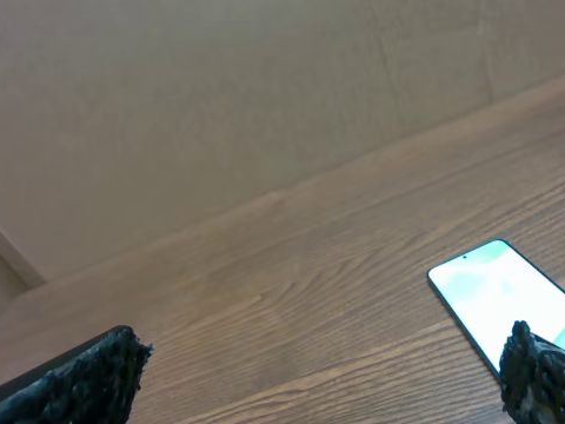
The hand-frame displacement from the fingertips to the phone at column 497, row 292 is 13.0 centimetres to the right, 11.0 centimetres down and 16.3 centimetres forward.
